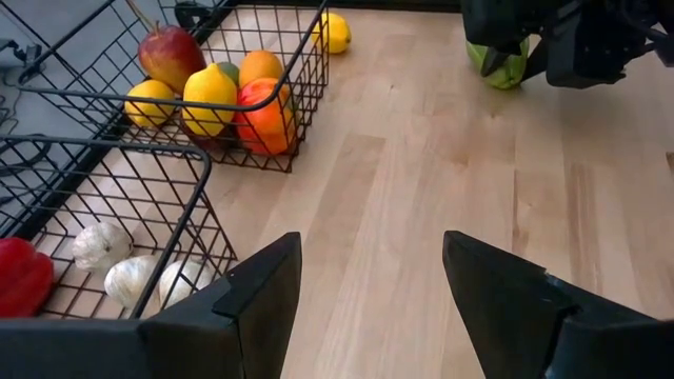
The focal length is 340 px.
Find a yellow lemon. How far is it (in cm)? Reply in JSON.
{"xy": [149, 115], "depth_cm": 38.7}
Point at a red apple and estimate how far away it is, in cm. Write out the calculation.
Location: (170, 52)
Edges: (152, 78), (190, 35)
Apparent size = sqrt((190 - 152)^2 + (78 - 35)^2) = 57 px
True size: about 7.4 cm
Depth = focal length * true size / apparent size = 340 * 7.4 / 57 = 44.1 cm
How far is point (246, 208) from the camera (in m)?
0.363
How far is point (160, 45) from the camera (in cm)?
42.3
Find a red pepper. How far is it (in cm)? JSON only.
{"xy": [26, 266], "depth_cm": 30.1}
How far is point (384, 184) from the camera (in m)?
0.361
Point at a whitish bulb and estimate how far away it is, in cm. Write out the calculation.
Location: (127, 277)
Edges: (116, 299), (138, 257)
Apparent size = sqrt((138 - 116)^2 + (299 - 257)^2) = 47 px
True size: about 3.8 cm
Depth = focal length * true size / apparent size = 340 * 3.8 / 47 = 27.5 cm
